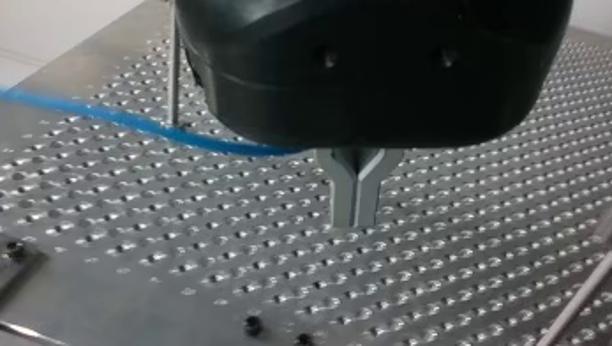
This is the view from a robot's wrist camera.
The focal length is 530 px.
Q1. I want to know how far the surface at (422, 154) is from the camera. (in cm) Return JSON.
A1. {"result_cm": 46.3}

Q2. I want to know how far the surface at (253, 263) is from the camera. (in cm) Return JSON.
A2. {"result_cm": 33.4}

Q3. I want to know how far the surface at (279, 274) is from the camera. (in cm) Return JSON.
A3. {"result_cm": 33.1}

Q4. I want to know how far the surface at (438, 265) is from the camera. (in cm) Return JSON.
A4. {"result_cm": 36.5}

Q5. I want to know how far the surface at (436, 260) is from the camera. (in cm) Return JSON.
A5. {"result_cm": 36.6}

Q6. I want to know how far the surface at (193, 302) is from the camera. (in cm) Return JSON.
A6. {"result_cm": 30.4}

